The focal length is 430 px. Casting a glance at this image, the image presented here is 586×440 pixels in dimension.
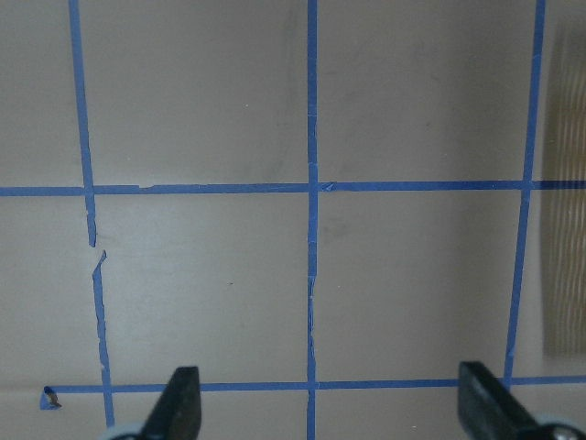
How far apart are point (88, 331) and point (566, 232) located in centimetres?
56.2

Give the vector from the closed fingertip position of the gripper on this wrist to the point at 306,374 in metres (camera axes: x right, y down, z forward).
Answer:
(0.002, 0.127, 0.351)

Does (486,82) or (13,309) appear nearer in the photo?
(486,82)

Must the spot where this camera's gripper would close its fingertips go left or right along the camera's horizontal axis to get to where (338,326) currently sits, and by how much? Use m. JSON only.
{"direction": "right", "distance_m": 0.039}

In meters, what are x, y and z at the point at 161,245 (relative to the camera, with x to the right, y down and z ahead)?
(-0.149, 0.028, 0.477)

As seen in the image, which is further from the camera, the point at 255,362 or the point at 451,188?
the point at 255,362

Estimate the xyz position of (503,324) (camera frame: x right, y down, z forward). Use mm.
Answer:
(246, 124, 503)

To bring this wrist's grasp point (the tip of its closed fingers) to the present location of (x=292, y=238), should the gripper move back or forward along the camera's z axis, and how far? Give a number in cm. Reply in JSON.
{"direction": "forward", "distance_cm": 31.9}

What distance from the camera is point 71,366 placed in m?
0.504

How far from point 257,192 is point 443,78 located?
0.760ft

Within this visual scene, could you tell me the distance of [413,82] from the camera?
0.449 meters

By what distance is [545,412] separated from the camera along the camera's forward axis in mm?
527

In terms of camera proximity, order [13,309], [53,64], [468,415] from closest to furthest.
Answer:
1. [468,415]
2. [53,64]
3. [13,309]

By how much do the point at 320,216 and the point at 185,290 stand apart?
17.5 centimetres

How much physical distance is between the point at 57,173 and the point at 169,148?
0.126 meters

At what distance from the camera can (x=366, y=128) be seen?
45.7 cm

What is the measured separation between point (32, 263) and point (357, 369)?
0.395 m

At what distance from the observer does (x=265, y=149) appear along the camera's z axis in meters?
0.459

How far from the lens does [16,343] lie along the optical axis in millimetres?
497

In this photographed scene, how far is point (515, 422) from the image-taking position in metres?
0.109

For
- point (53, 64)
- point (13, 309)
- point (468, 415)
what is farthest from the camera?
point (13, 309)

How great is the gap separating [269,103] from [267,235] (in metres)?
0.143

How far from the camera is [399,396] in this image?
0.519 metres

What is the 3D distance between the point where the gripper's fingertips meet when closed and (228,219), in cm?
33.0

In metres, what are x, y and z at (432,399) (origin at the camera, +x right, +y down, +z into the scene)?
(0.168, 0.219, 0.521)

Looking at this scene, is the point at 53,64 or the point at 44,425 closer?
the point at 53,64

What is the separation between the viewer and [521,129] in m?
0.460
